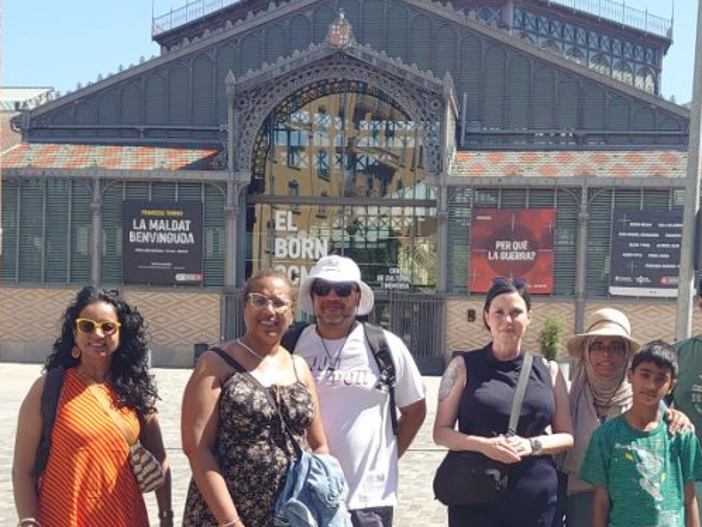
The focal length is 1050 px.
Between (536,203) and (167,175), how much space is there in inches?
456

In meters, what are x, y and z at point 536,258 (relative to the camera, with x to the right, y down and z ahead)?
(5.69, -0.14, 32.03)

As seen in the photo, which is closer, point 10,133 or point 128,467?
point 128,467

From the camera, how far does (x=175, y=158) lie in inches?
1381

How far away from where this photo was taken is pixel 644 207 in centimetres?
3163

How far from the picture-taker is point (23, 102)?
4948cm

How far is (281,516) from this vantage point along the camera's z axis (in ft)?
11.6

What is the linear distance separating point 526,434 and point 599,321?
542 mm

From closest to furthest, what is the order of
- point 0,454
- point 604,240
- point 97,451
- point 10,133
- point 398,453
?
point 97,451, point 398,453, point 0,454, point 604,240, point 10,133

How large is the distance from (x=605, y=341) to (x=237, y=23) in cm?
3455

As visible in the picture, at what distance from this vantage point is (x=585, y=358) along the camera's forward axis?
14.2 feet

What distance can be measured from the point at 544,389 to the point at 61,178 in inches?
1247

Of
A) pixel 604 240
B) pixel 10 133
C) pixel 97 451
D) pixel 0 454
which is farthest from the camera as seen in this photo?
pixel 10 133

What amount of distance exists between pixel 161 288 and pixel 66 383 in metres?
30.2

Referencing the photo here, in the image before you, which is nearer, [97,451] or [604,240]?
[97,451]

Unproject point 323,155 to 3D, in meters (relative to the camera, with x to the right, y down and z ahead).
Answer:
(-0.86, -3.40, 33.99)

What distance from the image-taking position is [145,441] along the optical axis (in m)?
3.86

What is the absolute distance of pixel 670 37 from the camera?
44391 mm

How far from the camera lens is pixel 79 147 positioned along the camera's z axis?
3654 cm

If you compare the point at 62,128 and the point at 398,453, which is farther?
the point at 62,128

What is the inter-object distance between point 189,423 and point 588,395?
5.73ft

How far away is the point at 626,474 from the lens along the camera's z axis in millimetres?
4035

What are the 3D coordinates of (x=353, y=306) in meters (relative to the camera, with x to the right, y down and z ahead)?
(0.01, 0.17, 4.11)
